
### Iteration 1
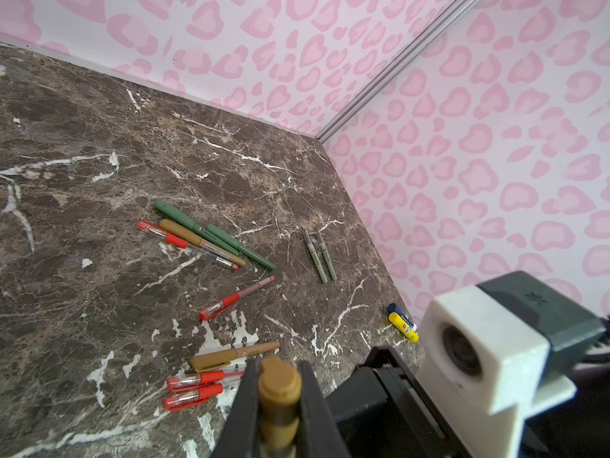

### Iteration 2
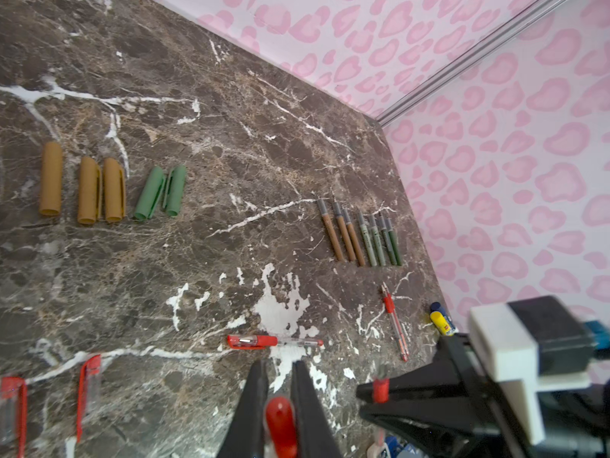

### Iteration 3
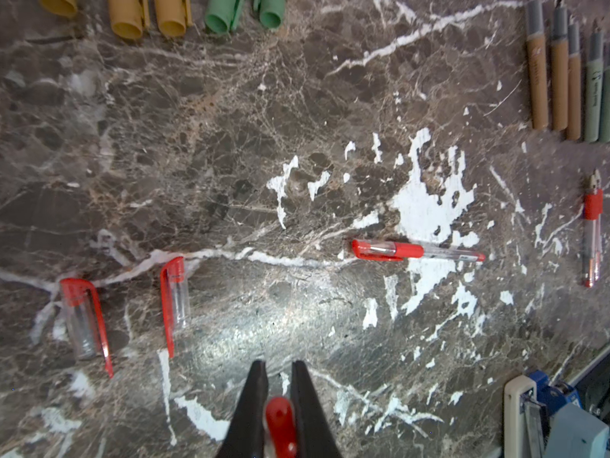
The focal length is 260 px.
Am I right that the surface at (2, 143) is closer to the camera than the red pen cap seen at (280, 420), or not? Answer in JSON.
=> {"answer": false}
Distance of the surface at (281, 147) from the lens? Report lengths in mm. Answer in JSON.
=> {"answer_mm": 160}
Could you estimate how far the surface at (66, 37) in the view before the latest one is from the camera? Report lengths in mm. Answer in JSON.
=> {"answer_mm": 241}
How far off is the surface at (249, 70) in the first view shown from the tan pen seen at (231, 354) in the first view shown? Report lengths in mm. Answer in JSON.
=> {"answer_mm": 533}
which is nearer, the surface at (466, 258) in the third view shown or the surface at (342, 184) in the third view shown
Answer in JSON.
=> {"answer": "surface at (342, 184) in the third view shown"}
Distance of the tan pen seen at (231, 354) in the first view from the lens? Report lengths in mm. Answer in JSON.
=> {"answer_mm": 315}
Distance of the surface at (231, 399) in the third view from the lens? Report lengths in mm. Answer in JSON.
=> {"answer_mm": 157}
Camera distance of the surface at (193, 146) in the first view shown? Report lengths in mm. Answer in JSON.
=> {"answer_mm": 442}
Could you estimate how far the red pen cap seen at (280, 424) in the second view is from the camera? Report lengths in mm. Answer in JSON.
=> {"answer_mm": 72}
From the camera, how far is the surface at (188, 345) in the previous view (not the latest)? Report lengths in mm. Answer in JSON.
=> {"answer_mm": 239}
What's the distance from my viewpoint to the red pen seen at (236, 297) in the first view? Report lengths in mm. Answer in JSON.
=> {"answer_mm": 357}
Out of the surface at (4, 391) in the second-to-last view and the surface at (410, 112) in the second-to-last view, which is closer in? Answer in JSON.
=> {"answer": "surface at (4, 391) in the second-to-last view"}
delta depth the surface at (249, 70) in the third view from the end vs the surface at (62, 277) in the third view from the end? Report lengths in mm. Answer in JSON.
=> {"answer_mm": 326}
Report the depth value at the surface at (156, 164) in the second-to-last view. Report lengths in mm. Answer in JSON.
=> {"answer_mm": 272}
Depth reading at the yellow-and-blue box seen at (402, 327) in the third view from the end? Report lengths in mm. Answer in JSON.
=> {"answer_mm": 684}
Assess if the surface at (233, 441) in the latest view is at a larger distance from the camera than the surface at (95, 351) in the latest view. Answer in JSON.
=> {"answer": false}
